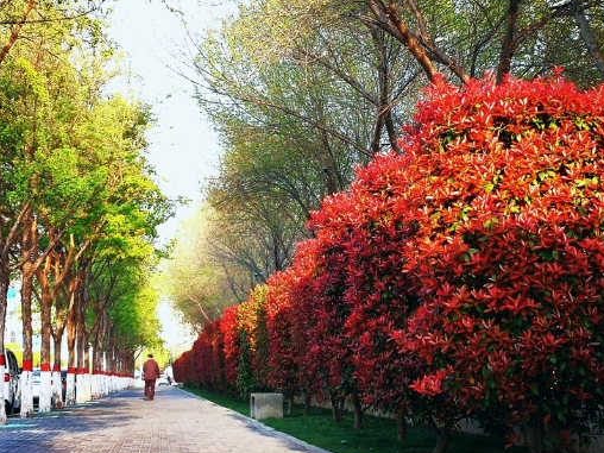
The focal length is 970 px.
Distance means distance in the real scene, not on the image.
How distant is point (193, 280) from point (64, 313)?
24508mm

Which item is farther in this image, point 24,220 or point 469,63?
point 24,220

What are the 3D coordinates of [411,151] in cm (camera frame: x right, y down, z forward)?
(122, -83, 1078)

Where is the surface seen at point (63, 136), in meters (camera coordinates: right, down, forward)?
(-6.23, -2.36, 25.57)

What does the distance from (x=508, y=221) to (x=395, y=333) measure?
2.08 meters

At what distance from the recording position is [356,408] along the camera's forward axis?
63.7 ft

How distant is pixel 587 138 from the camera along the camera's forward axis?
9.68 m

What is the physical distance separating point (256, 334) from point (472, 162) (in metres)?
22.4

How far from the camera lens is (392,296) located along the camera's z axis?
14.0m

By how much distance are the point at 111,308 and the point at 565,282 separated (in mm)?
59902

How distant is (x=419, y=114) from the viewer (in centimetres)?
1064

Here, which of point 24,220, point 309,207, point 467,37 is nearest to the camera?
point 467,37

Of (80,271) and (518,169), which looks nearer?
(518,169)

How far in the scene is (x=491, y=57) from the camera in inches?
844

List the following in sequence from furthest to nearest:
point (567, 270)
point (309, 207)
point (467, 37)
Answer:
point (309, 207), point (467, 37), point (567, 270)

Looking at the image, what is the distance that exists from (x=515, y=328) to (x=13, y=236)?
1763cm

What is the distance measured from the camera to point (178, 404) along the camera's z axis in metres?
37.6

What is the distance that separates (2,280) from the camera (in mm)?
24506

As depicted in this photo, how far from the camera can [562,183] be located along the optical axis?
9.57 m

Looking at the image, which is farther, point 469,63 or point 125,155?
point 125,155

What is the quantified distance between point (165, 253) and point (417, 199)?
30.4m

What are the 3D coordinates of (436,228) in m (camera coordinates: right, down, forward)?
(1.39, 0.02, 10.03)

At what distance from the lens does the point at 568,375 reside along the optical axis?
31.2 ft
